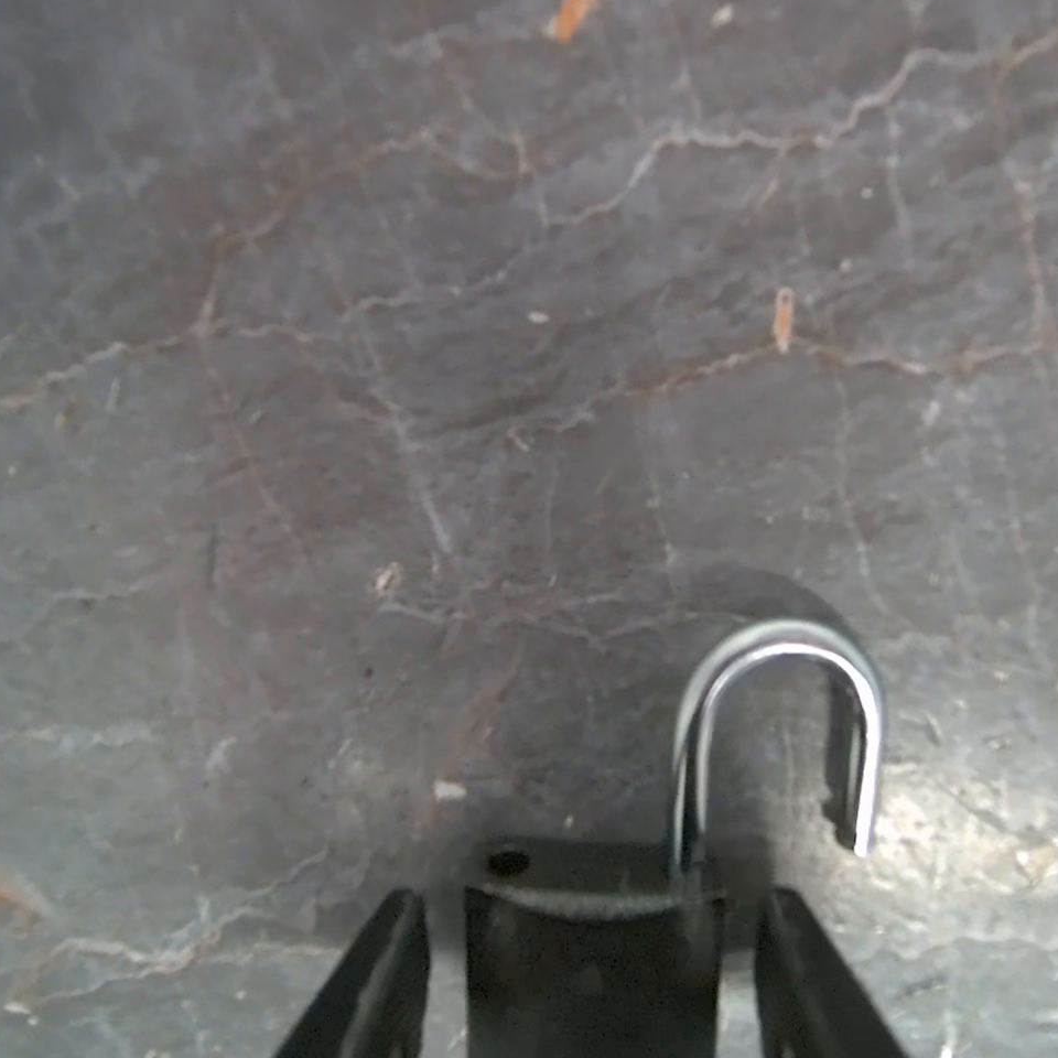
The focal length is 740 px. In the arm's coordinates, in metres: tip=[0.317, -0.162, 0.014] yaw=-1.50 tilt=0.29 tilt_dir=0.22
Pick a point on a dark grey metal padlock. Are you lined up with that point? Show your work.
Dark grey metal padlock: pixel (596, 926)
Spot straight below the gripper: (578, 942)
Offset right in the picture ≈ 0.003 m
Offset up in the picture ≈ 0.009 m
Picture right, in the arm's axes = (cos(yaw), sin(yaw)) = (cos(-1.50), sin(-1.50)) = (0.071, -0.997)
Picture up, in the arm's axes = (-sin(yaw), cos(yaw)) = (0.997, 0.071)
Move = offset right × picture right + offset up × picture up = 0.003 × (0.071, -0.997) + 0.009 × (0.997, 0.071) = (0.009, -0.002) m
Target = tip + move = (0.317, -0.162) + (0.009, -0.002) = (0.326, -0.164) m
Length of the move = √(0.009² + (-0.002)²) = 0.009 m
Lined up (within 0.02 m)? 0.009 < 0.02, so yes
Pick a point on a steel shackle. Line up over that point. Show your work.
Steel shackle: pixel (773, 640)
Spot straight below the gripper: (578, 942)
Offset right in the picture ≈ 0.024 m
Offset up in the picture ≈ 0.035 m
Picture right, in the arm's axes = (cos(yaw), sin(yaw)) = (cos(-1.50), sin(-1.50)) = (0.071, -0.997)
Picture up, in the arm's axes = (-sin(yaw), cos(yaw)) = (0.997, 0.071)
Move = offset right × picture right + offset up × picture up = 0.024 × (0.071, -0.997) + 0.035 × (0.997, 0.071) = (0.037, -0.021) m
Target = tip + move = (0.317, -0.162) + (0.037, -0.021) = (0.354, -0.183) m
Length of the move = √(0.037² + (-0.021)²) = 0.043 m
Lined up before moving (within 0.02 m)? 0.043 ≥ 0.02, so no
